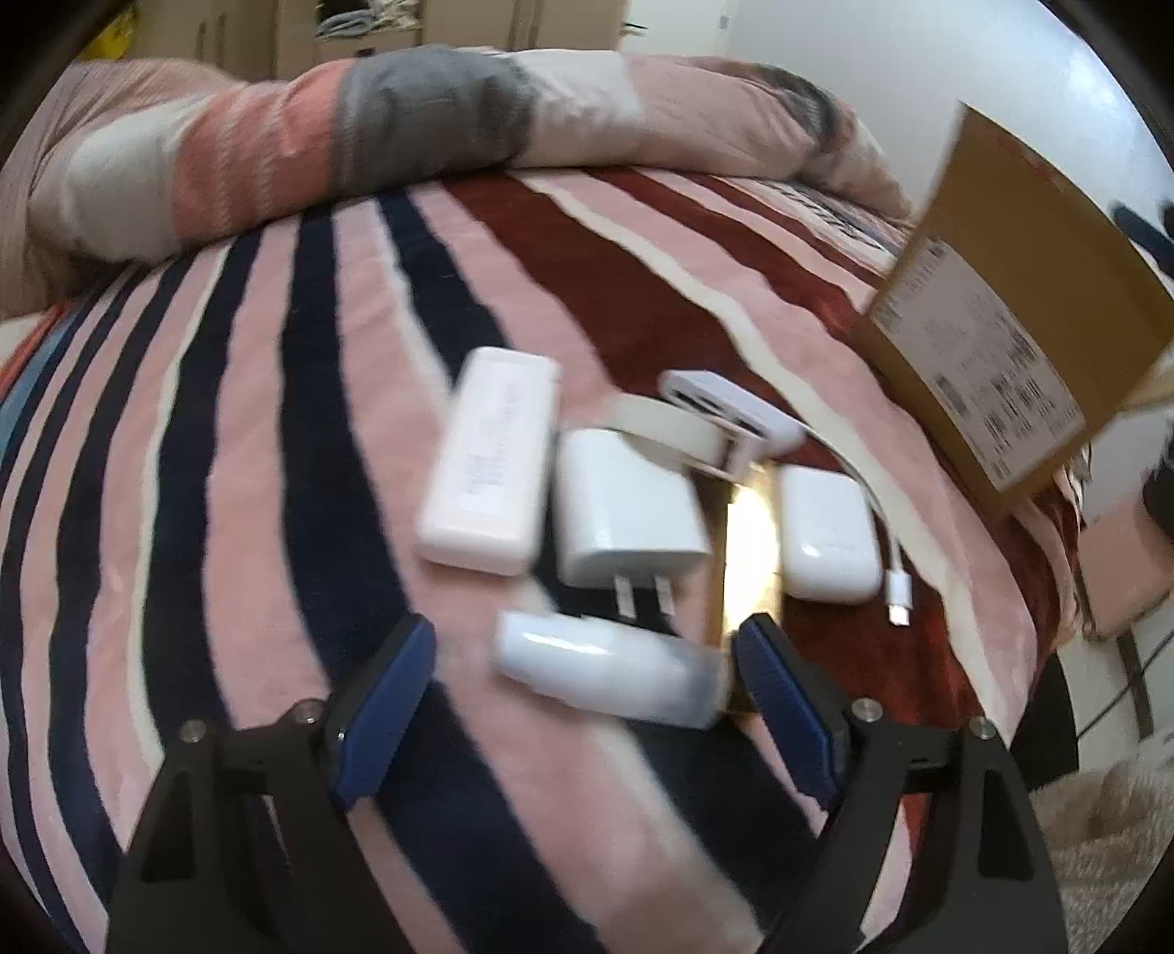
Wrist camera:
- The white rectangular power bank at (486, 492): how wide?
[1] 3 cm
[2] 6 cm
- 1
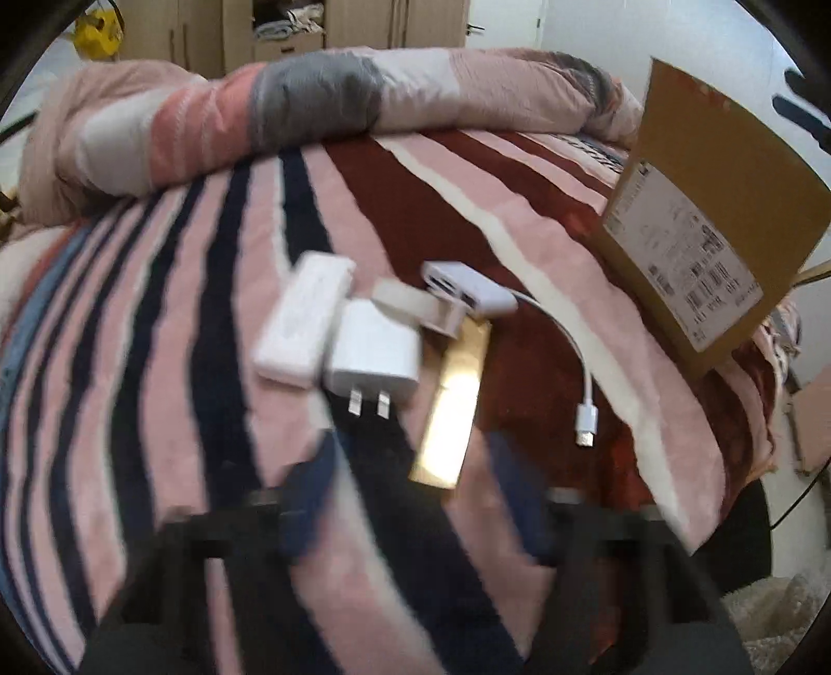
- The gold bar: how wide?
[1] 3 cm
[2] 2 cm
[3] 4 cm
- 2
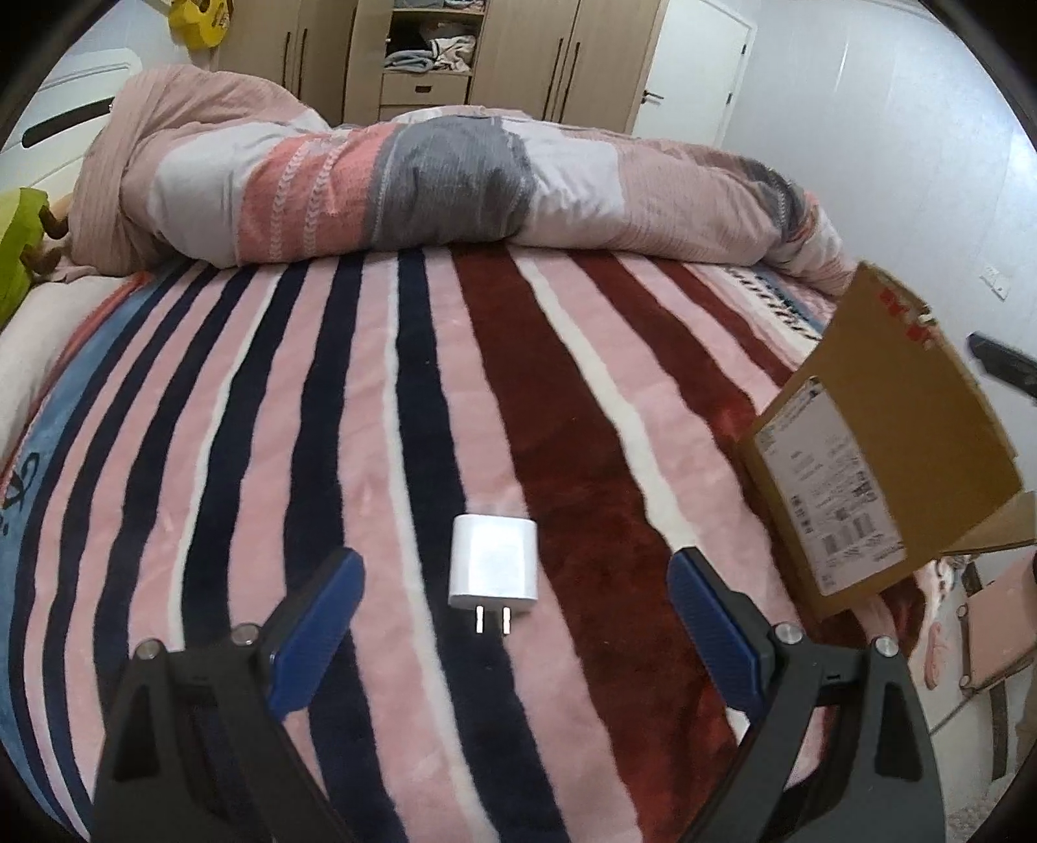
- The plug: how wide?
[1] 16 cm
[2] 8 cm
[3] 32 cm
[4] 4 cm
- 4
